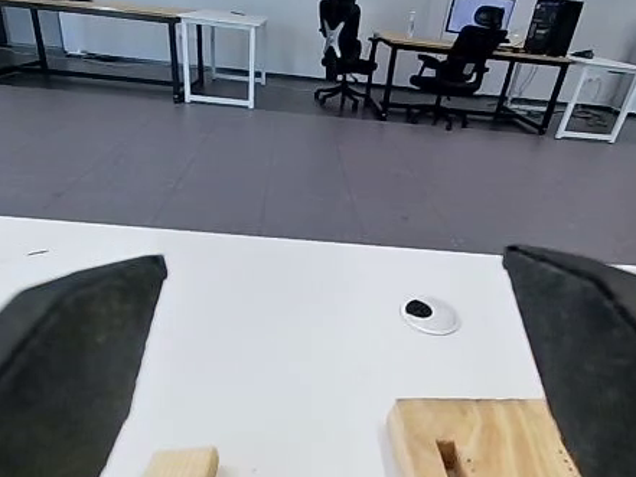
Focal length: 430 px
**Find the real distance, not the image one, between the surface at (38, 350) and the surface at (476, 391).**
The distance is about 370 mm.

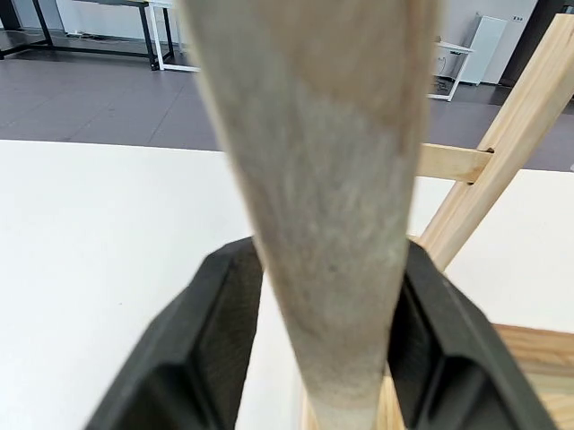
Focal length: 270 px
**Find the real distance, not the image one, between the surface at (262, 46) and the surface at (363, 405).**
The distance is about 98 mm.

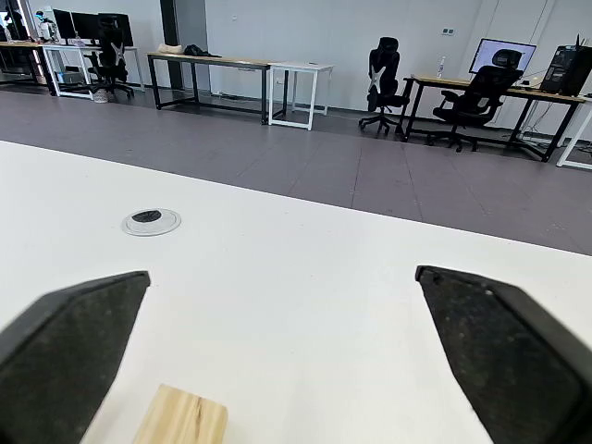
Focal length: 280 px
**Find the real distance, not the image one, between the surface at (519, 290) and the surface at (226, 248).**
The distance is about 240 mm.

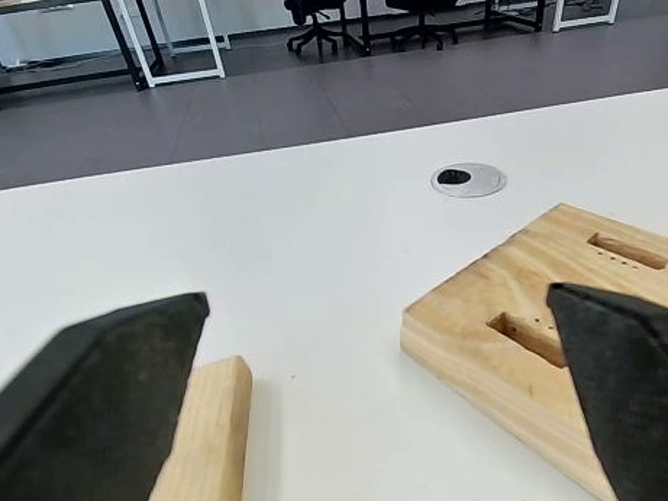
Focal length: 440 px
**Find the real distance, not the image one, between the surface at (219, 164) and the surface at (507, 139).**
The distance is about 273 mm.

